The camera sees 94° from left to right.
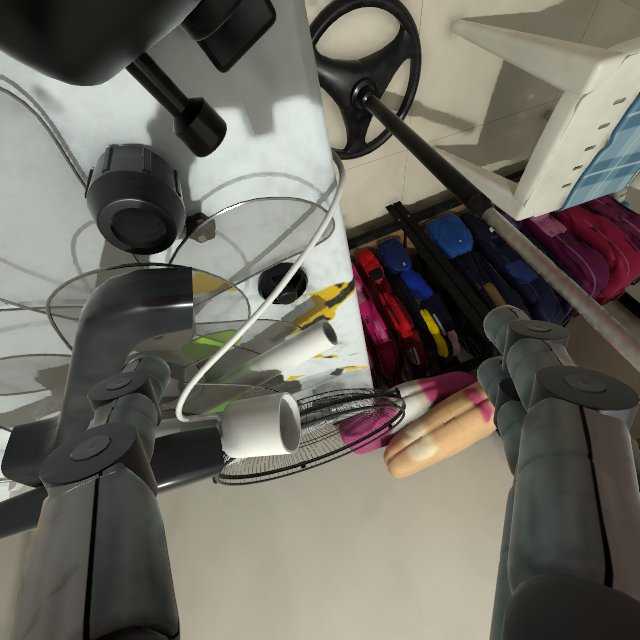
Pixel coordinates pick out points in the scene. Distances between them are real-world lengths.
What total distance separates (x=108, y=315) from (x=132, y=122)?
0.110 metres

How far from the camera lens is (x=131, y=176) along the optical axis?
15.8 cm

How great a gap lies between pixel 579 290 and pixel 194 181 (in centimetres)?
48.7

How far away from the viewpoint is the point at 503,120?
1.087 metres

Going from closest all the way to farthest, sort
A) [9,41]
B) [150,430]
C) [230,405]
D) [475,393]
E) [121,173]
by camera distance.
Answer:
[9,41]
[150,430]
[121,173]
[230,405]
[475,393]

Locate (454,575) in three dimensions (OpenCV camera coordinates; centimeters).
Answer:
(43.2, 82.1, 95.9)

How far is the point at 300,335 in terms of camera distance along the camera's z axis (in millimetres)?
320

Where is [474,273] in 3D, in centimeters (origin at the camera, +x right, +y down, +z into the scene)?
(54.0, -16.2, 104.4)

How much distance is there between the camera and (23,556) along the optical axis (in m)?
1.259

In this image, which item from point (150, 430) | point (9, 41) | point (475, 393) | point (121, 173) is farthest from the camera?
point (475, 393)

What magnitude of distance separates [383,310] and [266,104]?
0.944 metres

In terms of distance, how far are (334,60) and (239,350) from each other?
2.691ft

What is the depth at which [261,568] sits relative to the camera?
1073 mm

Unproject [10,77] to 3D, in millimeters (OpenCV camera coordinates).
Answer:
(-145, -114, 140)

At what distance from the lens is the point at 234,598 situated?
1.046 m

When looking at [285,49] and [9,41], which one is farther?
[285,49]

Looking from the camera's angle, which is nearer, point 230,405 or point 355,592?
point 230,405

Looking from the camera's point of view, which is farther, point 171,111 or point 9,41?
point 171,111

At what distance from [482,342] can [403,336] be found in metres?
0.315

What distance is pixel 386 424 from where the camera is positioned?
75.2 cm

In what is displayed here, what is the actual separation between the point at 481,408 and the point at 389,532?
0.644 meters

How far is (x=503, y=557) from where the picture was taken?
61 mm

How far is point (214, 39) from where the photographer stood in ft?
0.347
